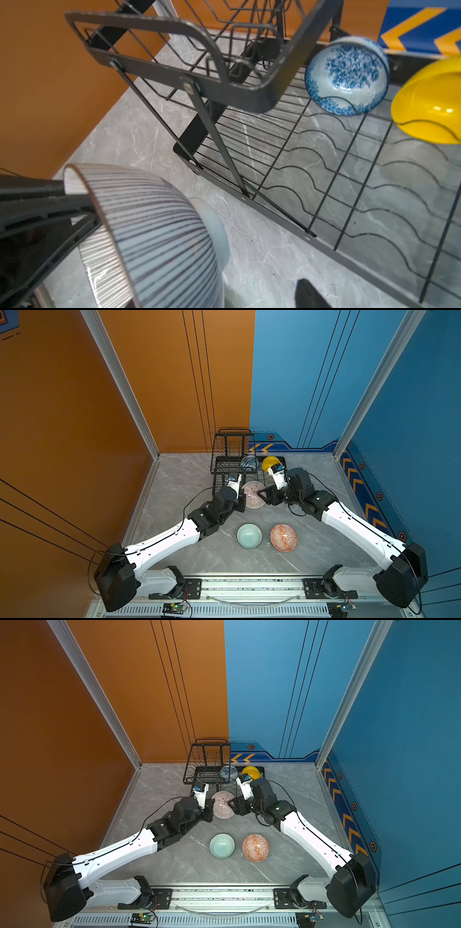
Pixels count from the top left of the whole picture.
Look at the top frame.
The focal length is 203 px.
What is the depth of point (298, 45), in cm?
10.7
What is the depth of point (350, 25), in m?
0.415
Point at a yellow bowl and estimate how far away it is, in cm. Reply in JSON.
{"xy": [458, 99], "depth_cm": 25.9}
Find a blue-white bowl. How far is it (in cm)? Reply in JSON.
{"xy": [347, 77], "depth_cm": 33.8}
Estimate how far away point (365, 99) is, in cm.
32.0
